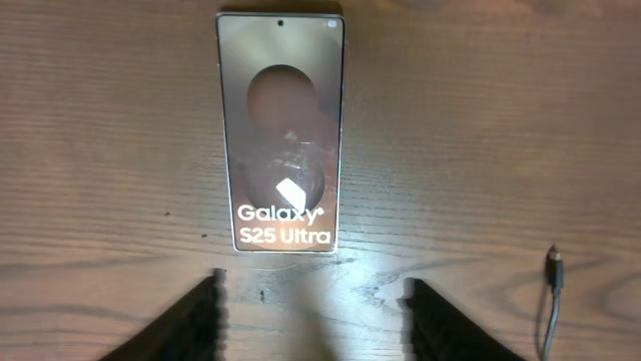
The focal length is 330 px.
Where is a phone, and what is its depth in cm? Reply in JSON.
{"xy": [281, 49], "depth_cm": 19.6}
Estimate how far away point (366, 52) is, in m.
0.21
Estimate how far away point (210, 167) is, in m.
0.23
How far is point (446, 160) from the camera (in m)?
0.24
